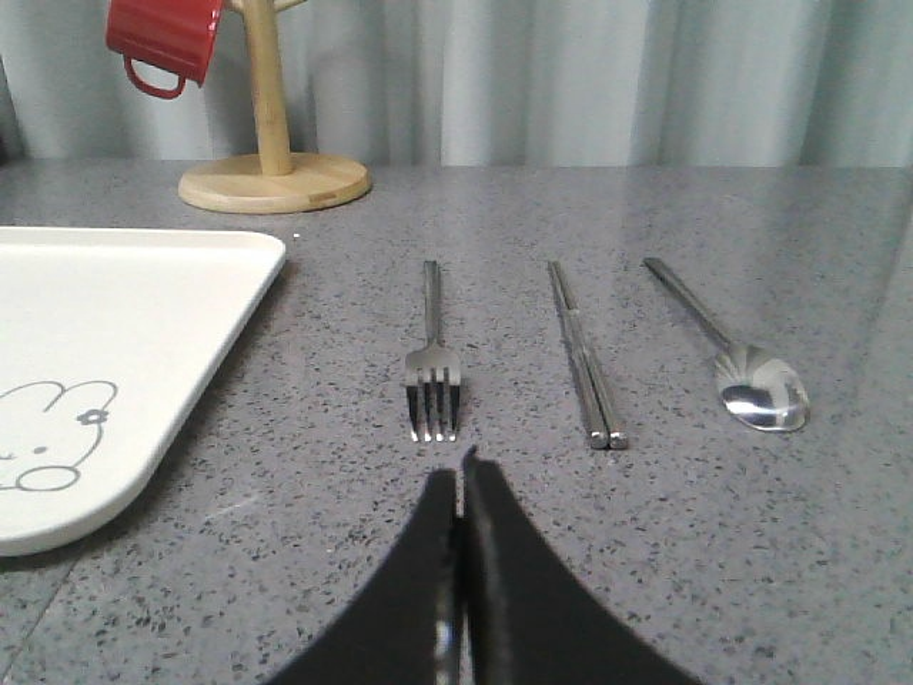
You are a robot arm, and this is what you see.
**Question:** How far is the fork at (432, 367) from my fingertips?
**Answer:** About 179 millimeters.

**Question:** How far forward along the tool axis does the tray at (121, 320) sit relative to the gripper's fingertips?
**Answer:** About 239 millimeters.

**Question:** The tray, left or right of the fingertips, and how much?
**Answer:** Left by 173 millimeters.

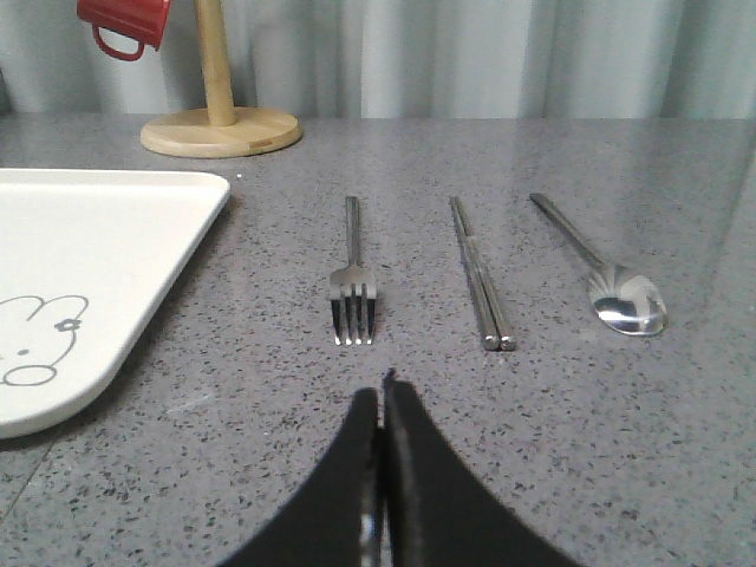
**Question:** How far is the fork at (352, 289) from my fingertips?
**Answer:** About 172 millimeters.

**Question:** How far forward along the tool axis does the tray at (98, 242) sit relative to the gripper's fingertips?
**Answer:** About 240 millimeters.

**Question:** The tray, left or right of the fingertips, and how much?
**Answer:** Left by 172 millimeters.

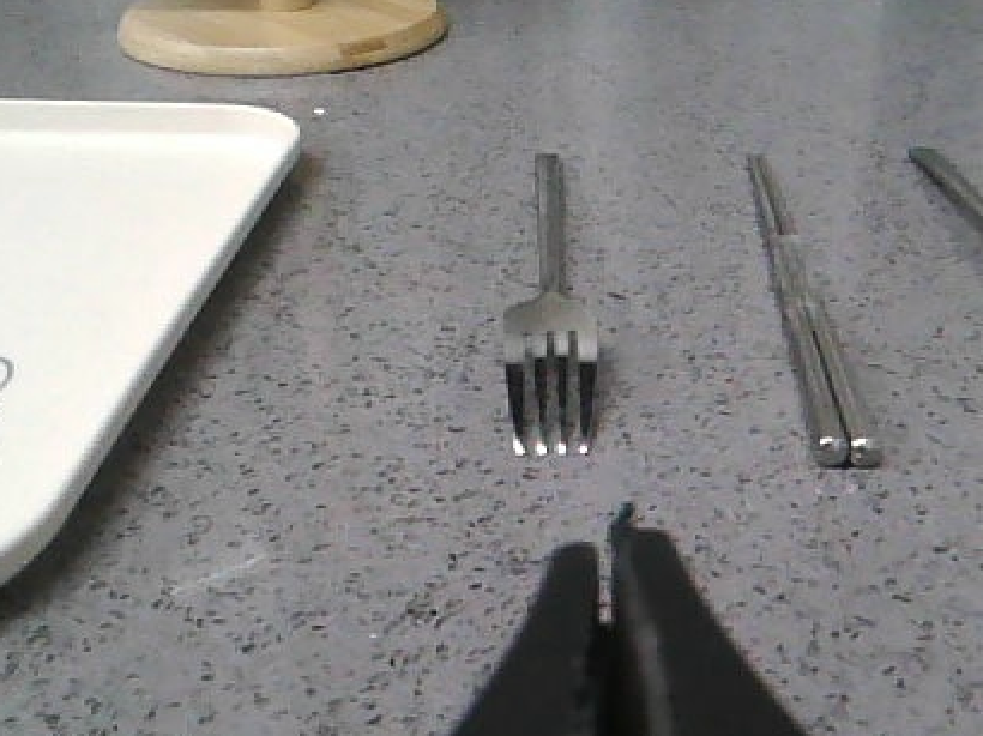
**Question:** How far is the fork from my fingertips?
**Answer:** About 177 millimeters.

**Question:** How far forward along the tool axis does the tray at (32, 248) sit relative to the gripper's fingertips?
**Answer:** About 240 millimeters.

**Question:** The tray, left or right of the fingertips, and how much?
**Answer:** Left by 172 millimeters.

